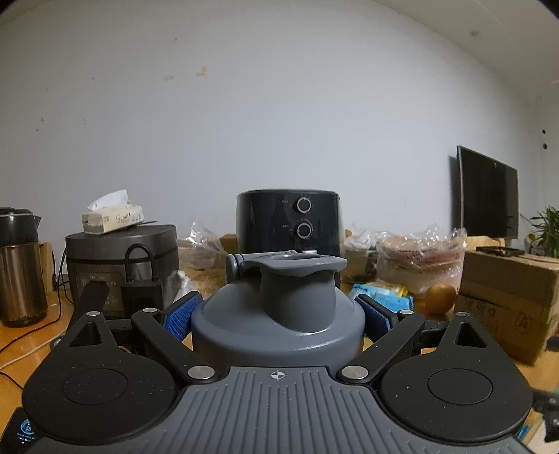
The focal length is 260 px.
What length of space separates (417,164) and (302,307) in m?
1.413

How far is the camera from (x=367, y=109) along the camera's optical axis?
3.666 ft

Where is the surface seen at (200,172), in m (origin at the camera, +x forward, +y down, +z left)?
(0.962, -0.245, 0.301)

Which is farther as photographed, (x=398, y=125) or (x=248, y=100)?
(x=398, y=125)

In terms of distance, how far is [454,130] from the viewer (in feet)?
4.231

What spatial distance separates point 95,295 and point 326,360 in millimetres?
401

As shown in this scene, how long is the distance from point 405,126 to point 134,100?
1.322 meters

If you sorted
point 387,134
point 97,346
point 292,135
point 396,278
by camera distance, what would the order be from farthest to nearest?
point 387,134, point 292,135, point 396,278, point 97,346

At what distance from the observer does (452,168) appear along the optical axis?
130.3 cm

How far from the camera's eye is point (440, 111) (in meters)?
1.250

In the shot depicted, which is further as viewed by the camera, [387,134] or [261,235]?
[387,134]

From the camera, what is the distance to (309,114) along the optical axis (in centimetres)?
104.8

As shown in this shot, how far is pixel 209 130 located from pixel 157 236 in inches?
24.62

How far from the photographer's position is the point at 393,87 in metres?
1.150

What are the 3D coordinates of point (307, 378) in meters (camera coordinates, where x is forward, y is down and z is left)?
(0.061, 0.038, -0.008)

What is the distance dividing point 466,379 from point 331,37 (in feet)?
4.828

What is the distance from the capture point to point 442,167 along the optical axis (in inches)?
50.29

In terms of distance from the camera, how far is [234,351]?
0.089m

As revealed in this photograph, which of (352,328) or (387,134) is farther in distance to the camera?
(387,134)

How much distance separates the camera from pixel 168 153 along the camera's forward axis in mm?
921

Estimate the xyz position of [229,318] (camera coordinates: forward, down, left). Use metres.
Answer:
(0.099, 0.033, 0.019)

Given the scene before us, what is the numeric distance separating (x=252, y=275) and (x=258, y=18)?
1.358 m

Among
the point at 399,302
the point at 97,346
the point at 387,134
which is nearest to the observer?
the point at 97,346
